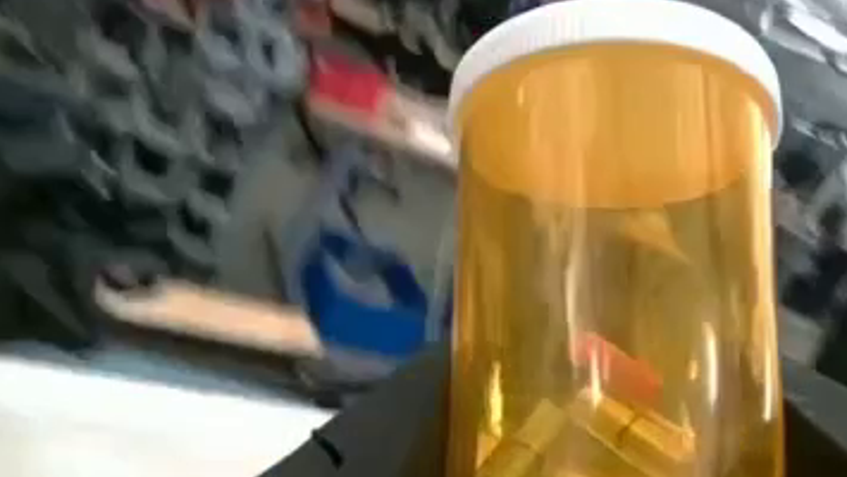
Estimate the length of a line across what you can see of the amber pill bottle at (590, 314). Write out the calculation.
Real size ~ 3.6 cm
Endpoints: (454, 311), (776, 319)
Size in the image = sqrt((776 - 454)**2 + (319 - 311)**2) = 322 px
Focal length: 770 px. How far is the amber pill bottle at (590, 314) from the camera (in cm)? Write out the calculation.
Depth = focal length * real size / size in the image = 770 * 3.6 / 322 = 8.6 cm
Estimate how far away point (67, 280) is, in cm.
47.8
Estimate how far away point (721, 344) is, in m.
0.080
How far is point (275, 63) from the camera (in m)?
2.165
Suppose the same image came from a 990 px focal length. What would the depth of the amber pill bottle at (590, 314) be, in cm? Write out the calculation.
Depth = focal length * real size / size in the image = 990 * 3.6 / 322 = 11.1 cm
